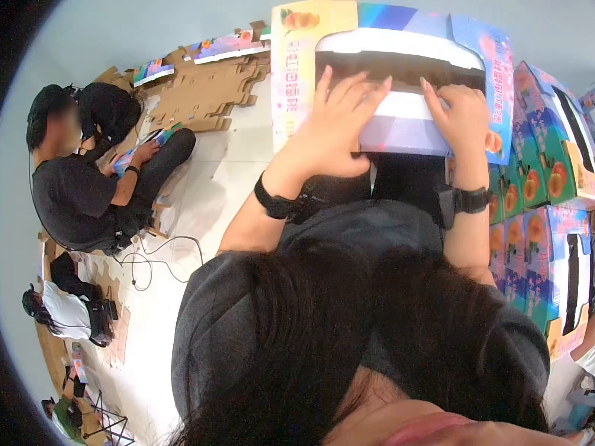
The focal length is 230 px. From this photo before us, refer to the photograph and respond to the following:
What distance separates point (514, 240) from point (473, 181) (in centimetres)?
38.6

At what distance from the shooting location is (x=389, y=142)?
293mm

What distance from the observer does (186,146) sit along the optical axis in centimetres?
95.3

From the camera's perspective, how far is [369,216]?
39.0 centimetres

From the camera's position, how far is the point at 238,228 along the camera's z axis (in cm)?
33.2

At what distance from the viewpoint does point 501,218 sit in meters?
0.475

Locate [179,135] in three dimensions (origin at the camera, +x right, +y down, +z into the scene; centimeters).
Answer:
(-59.7, -42.1, 96.1)

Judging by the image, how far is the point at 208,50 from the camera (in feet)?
3.639

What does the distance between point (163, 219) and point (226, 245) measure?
0.927 meters

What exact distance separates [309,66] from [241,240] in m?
0.267

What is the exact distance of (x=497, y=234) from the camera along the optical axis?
49.4 centimetres

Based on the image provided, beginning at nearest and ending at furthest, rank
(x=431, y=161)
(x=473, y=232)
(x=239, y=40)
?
(x=473, y=232)
(x=431, y=161)
(x=239, y=40)

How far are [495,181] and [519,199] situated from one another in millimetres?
130

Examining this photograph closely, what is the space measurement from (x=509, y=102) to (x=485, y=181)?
0.158m

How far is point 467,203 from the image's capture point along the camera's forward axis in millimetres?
260

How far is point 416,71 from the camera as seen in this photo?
29.3cm

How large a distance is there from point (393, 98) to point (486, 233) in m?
0.253

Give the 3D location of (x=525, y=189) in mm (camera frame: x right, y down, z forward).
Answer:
(574, -86, 354)

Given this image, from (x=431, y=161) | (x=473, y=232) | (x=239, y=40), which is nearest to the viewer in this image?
(x=473, y=232)

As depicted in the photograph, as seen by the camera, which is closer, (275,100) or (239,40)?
(275,100)

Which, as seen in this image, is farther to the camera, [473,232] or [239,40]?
[239,40]

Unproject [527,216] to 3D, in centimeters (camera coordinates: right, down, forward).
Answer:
(56.9, -1.4, 35.1)
